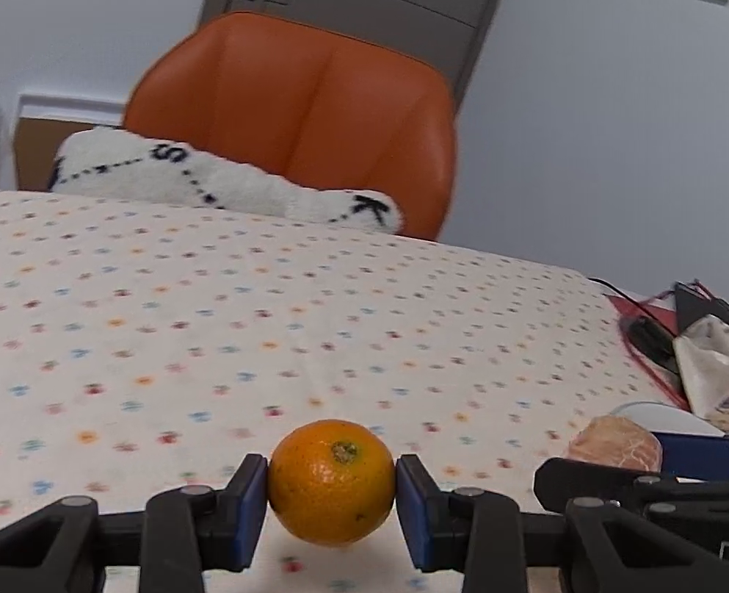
- What's the distance from my viewpoint to the spot at 654,368?
A: 0.693 meters
B: 0.470 meters
- B
- Compared with the spot at 586,192, is the spot at 271,145 closer to the camera?
A: Yes
B: No
- A
- Guess how far the spot at 723,414 is from the lens.
A: 0.375 meters
B: 0.612 meters
- A
- Guess how far the spot at 5,50 is from the lens.
A: 0.315 meters
B: 1.208 meters
C: 0.616 meters
- B
